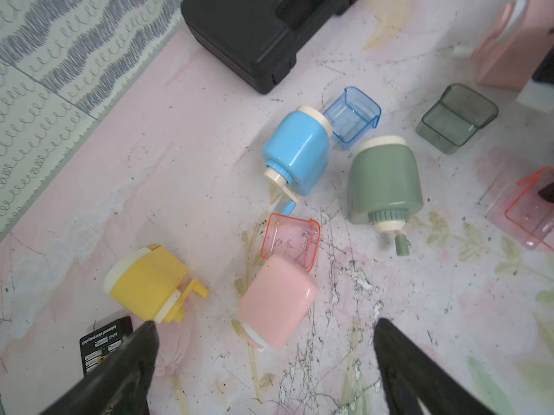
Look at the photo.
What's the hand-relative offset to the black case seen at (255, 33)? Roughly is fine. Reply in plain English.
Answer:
Estimate: 1 cm to the left, 13 cm up and 30 cm forward.
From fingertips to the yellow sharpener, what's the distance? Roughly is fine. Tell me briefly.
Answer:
Looks like 19 cm.
